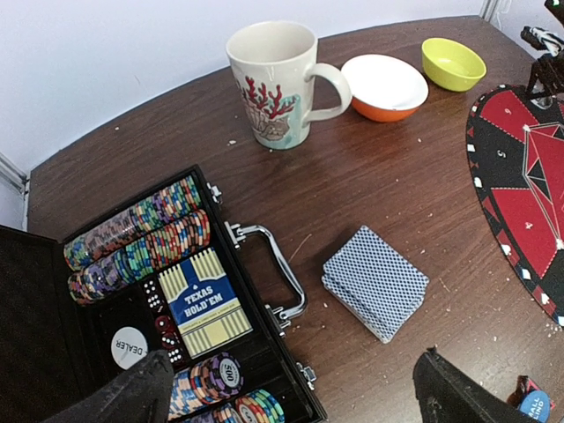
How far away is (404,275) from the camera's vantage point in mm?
265

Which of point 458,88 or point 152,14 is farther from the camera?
point 458,88

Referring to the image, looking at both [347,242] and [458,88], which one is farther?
[458,88]

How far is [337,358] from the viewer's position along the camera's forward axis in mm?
260

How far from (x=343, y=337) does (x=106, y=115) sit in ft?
1.63

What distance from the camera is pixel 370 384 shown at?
24.6cm

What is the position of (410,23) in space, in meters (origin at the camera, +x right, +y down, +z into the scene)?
(0.261, -0.429, 0.513)

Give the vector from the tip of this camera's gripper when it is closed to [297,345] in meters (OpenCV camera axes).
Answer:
(0.006, 0.068, 0.174)

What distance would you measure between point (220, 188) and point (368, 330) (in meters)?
0.23

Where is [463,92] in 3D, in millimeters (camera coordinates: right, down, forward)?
(289, -213, 408)

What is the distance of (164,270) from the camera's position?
0.27m

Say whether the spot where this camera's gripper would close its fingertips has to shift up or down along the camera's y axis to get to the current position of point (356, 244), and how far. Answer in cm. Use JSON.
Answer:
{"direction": "up", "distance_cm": 2.9}

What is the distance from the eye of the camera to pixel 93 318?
26.8 cm

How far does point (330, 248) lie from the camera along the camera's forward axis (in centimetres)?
30.8

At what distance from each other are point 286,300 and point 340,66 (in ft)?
1.23

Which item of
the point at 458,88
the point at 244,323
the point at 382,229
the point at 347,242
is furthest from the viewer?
the point at 458,88

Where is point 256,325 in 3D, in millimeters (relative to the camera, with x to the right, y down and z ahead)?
(-31, 95, 254)

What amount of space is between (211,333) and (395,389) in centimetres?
18.4

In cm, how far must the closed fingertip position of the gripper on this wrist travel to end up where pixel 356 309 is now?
17.3

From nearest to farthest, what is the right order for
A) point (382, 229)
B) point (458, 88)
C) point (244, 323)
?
point (244, 323) < point (382, 229) < point (458, 88)

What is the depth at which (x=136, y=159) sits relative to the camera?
380 mm

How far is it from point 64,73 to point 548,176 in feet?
2.46

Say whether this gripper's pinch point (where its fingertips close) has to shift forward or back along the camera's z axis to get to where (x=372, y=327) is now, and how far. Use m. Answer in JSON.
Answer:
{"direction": "forward", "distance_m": 0.157}

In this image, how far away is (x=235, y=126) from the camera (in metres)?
0.39

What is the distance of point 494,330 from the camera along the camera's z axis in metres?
0.26

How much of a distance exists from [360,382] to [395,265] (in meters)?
0.12

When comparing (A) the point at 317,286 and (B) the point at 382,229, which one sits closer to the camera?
(A) the point at 317,286
